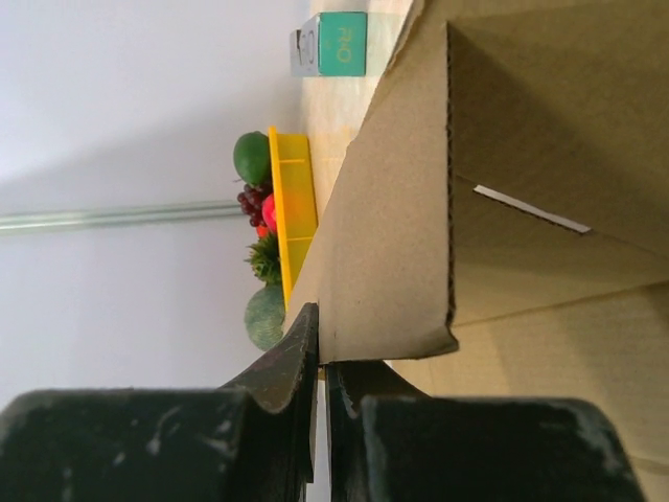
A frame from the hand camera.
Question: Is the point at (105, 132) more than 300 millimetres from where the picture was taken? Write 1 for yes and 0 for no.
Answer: 1

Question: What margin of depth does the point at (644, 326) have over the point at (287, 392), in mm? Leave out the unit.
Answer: 45

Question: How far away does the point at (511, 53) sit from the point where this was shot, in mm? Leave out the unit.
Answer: 76

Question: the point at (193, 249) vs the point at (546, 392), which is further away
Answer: point at (193, 249)

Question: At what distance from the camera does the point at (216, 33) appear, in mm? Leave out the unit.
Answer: 576

